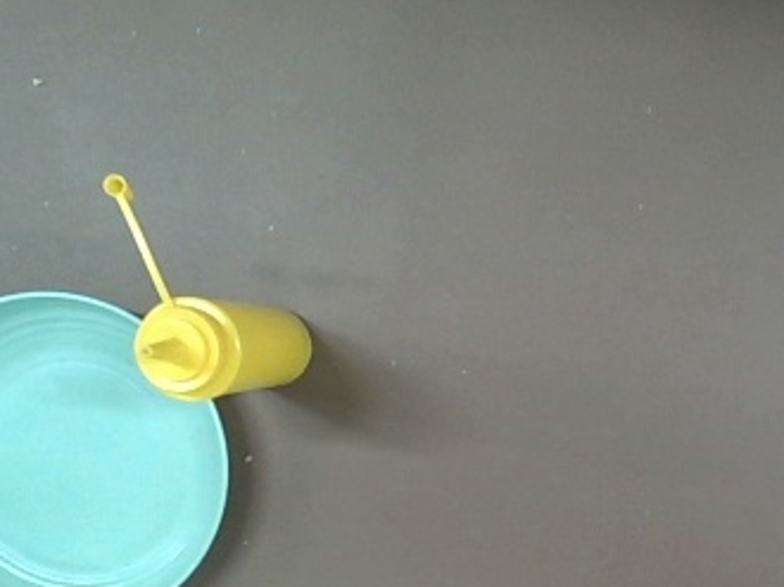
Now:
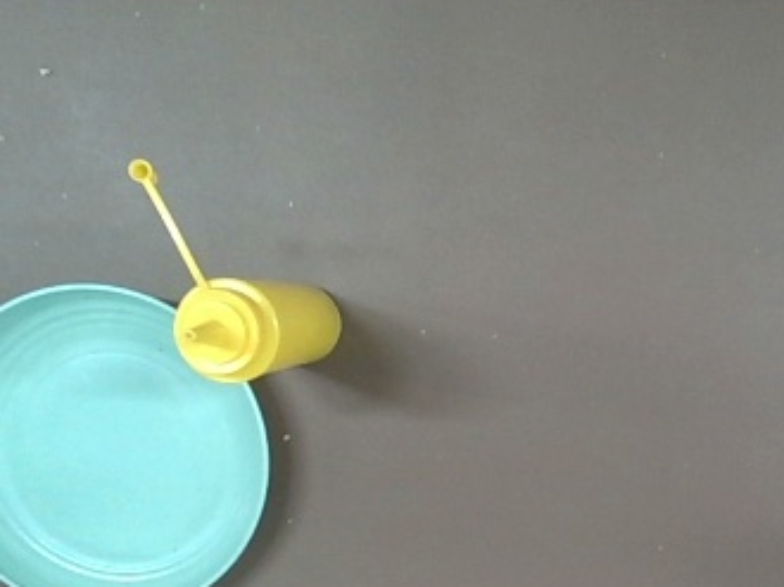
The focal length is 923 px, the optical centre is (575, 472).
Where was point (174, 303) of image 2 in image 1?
[142, 317]
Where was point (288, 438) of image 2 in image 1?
[250, 459]
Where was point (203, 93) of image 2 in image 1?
[192, 114]
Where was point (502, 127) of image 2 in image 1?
[485, 167]
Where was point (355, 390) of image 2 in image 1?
[321, 416]
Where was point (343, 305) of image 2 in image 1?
[315, 331]
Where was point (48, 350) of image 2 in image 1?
[16, 355]
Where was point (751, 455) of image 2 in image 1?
[712, 508]
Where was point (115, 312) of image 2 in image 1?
[86, 322]
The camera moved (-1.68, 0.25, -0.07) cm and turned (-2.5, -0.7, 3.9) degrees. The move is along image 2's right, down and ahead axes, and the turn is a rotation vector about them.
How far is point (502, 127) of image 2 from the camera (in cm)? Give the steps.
Same point in image 1: (485, 167)
Lens distortion: small
Without the rotation = (485, 167) rotated by (2.5, 0.7, -3.9) degrees = (473, 129)
Shift in x = 473 − 502 = -29 px
Pixels from centre = 473 − 575 = -102 px
Depth = (focal length × move right − pixels from centre × move ahead) / shift = (923 × (-1.68) − (-102) × (-0.07)) / (-29) = (-1550.64 − 7.14) / (-29) = -1557.78 / (-29) = 53.7 cm
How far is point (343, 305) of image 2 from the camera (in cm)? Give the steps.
Same point in image 1: (315, 331)
Lens distortion: small
Without the rotation = (315, 331) rotated by (2.5, 0.7, -3.9) degrees = (315, 308)
Shift in x = 315 − 343 = -28 px
Pixels from centre = 315 − 575 = -260 px
Depth = (focal length × move right − pixels from centre × move ahead) / shift = (923 × (-1.68) − (-260) × (-0.07)) / (-28) = (-1550.64 − 18.2) / (-28) = -1568.84 / (-28) = 56.0 cm
